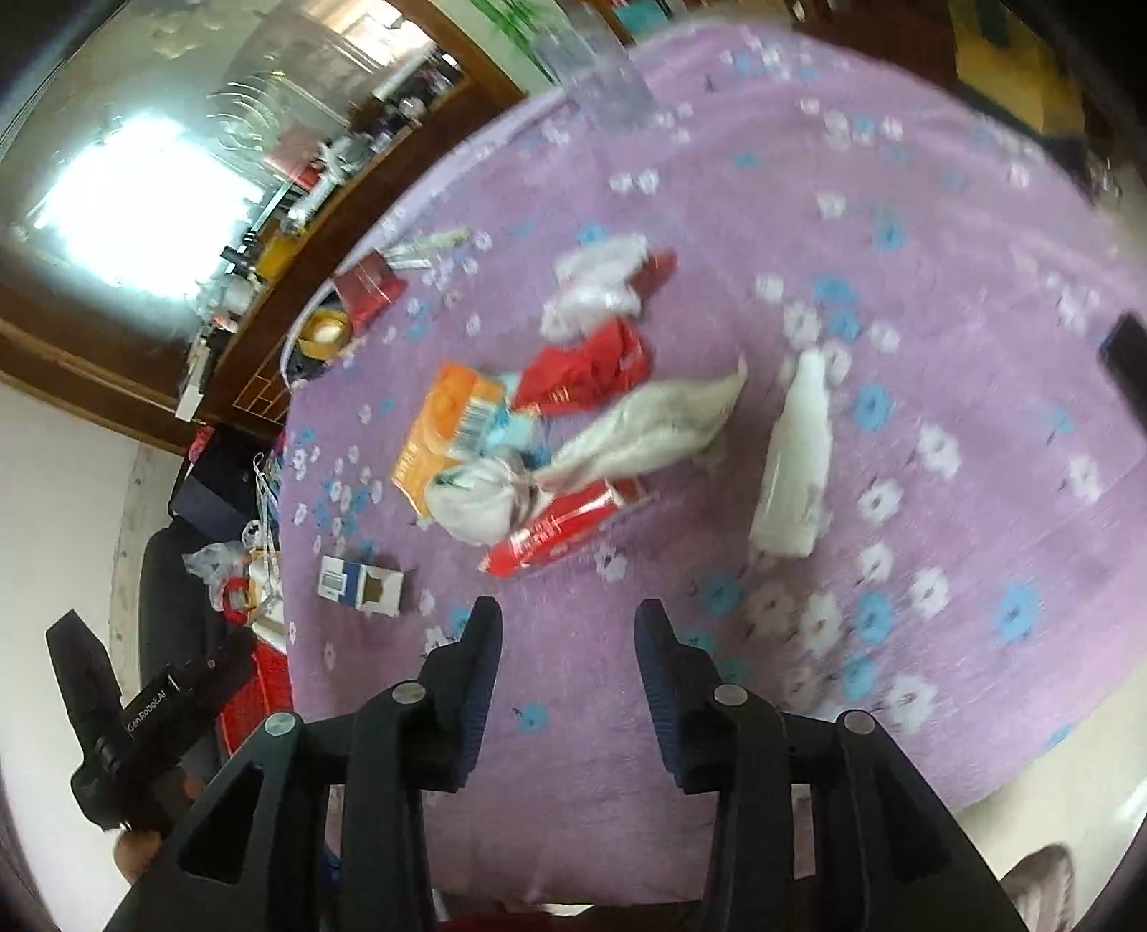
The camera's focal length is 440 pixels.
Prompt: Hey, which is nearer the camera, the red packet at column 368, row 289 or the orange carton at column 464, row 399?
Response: orange carton

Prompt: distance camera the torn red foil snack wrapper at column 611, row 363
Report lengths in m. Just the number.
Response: 0.233

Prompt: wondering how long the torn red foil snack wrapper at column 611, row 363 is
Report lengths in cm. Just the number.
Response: 8.2

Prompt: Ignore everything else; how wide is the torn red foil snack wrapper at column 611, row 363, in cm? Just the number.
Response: 3.7

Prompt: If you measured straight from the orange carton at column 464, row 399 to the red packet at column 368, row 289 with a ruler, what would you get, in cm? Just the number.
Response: 34.7

